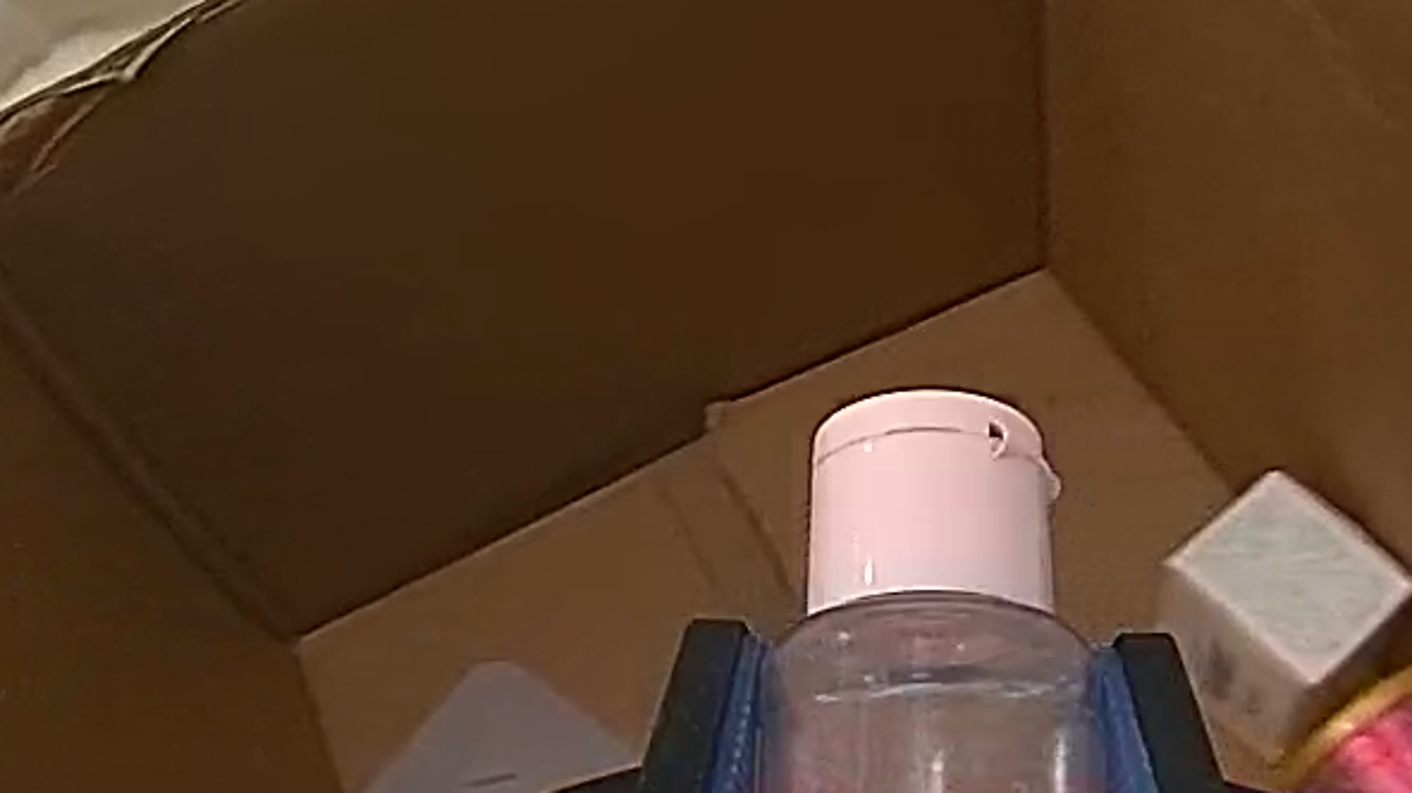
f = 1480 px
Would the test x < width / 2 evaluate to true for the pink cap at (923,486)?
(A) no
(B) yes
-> A
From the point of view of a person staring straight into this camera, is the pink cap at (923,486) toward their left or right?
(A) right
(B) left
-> B
